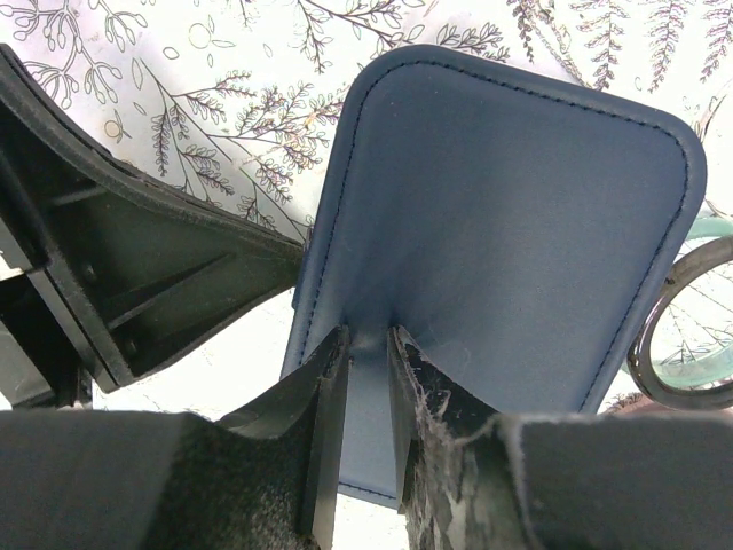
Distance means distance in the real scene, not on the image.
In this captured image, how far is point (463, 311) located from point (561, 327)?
3.1 cm

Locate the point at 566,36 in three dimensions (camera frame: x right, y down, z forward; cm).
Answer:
(7.2, -8.9, 16.2)

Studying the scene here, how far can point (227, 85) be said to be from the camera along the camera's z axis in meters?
0.178

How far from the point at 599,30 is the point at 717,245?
0.089 metres

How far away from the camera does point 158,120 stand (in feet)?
0.606

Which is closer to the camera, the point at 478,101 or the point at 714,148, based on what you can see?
the point at 478,101

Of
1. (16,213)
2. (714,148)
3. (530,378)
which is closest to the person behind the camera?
(16,213)

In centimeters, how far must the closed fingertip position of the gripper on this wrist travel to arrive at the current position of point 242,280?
5.5

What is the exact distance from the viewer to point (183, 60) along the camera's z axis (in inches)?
6.95

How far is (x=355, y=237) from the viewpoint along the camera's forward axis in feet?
0.454

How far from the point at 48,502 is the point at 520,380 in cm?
13.8

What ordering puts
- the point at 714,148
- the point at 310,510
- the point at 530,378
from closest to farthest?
the point at 310,510 → the point at 530,378 → the point at 714,148

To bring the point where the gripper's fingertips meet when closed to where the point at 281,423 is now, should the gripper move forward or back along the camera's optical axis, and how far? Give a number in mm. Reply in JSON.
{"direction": "back", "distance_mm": 77}

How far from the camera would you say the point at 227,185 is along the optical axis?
0.626 ft

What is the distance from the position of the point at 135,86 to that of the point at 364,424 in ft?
0.533

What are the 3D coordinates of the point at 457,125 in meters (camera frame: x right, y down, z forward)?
(0.024, -0.043, 0.125)

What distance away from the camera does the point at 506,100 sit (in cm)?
12.2

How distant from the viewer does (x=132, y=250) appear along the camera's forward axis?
0.140m

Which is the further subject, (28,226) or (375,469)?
(375,469)

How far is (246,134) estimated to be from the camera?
183 millimetres

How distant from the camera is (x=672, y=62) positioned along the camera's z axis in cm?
16.1

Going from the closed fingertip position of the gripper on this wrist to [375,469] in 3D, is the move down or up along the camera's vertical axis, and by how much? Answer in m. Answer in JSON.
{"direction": "down", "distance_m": 0.051}

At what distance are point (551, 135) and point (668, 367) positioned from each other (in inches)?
5.35

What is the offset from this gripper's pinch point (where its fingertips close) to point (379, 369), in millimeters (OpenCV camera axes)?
(4, 12, 4)

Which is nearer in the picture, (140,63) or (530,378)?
(530,378)

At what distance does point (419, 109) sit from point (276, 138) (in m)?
0.078

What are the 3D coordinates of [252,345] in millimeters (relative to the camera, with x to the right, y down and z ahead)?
(-56, 31, 213)
